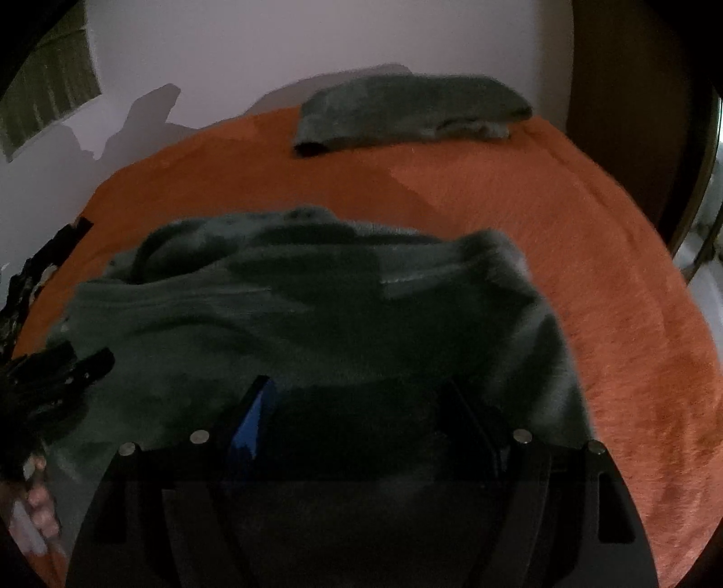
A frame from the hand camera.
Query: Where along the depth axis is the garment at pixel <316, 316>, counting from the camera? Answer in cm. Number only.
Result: 15
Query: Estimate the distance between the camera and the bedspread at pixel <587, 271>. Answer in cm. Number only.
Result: 18
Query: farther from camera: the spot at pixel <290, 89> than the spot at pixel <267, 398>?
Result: yes
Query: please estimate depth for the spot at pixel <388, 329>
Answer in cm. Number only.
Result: 14
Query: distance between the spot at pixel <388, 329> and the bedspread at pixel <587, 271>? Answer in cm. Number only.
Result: 19
